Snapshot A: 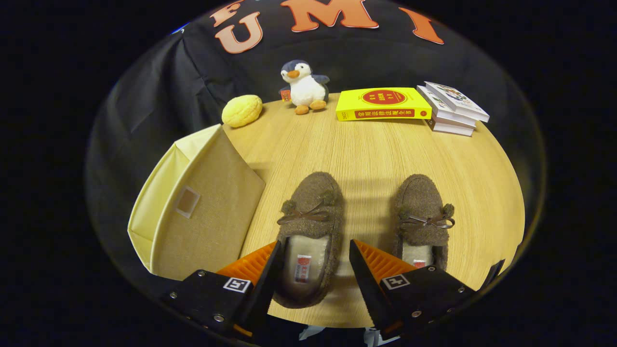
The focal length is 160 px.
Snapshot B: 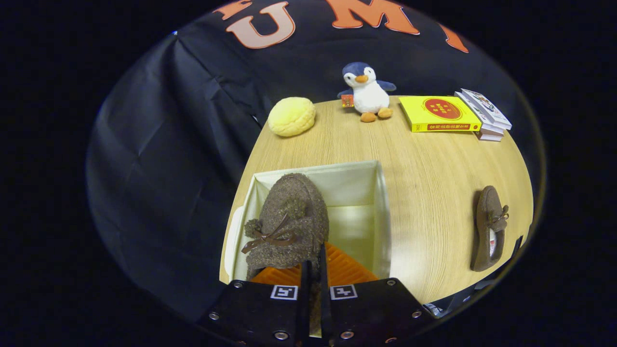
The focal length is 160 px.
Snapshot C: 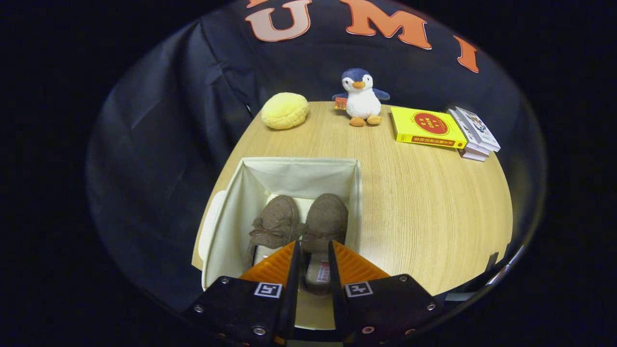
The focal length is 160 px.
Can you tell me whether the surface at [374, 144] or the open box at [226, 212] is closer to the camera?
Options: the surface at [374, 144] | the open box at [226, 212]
the open box at [226, 212]
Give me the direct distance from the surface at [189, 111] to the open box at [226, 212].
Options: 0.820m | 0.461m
0.820m
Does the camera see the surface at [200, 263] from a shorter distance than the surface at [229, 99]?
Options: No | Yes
Yes
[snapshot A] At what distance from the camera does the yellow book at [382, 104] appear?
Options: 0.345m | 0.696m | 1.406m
0.345m
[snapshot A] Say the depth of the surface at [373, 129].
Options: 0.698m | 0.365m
0.365m
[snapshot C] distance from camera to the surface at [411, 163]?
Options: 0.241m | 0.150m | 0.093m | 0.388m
0.388m
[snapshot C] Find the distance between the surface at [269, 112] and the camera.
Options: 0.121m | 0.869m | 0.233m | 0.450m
0.450m
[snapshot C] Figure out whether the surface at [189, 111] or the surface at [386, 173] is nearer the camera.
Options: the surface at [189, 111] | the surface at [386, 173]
the surface at [386, 173]
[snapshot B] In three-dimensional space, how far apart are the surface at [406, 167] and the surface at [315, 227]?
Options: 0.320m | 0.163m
0.320m
